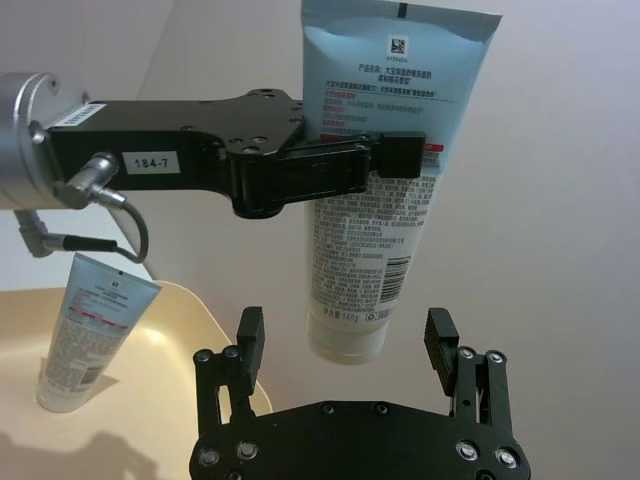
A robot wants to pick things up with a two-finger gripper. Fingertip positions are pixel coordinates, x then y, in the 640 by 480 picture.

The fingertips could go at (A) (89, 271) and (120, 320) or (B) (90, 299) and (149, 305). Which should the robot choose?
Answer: A

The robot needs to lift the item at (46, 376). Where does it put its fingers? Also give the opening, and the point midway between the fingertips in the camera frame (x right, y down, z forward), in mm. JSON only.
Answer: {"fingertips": [[57, 278], [154, 318]], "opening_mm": 89, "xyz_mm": [-195, 54, 354]}

